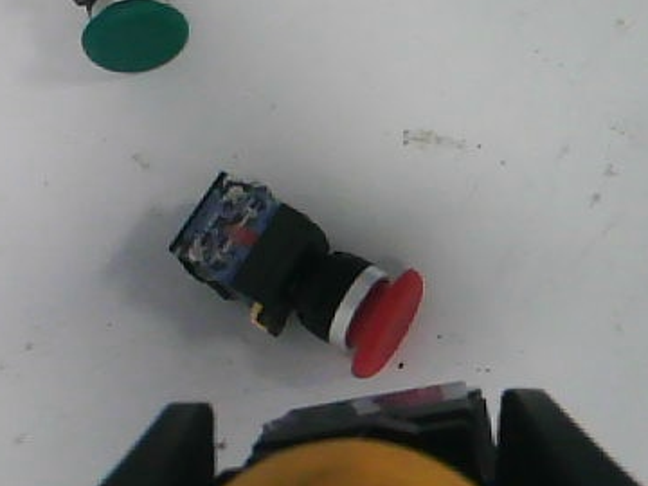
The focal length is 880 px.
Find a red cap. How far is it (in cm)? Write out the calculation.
Pixel: (386, 314)
Endpoints: (353, 369), (412, 270)
Span in pixels = sqrt((412 - 353)**2 + (369 - 270)**2) = 115 px
Actual span ~ 3.4 cm
Distance from the camera = focal length * actual span / span in pixels = 880 * 3.4 / 115 = 26.0 cm
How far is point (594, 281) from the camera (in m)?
0.314
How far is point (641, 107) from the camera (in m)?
0.335
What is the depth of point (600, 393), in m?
0.301
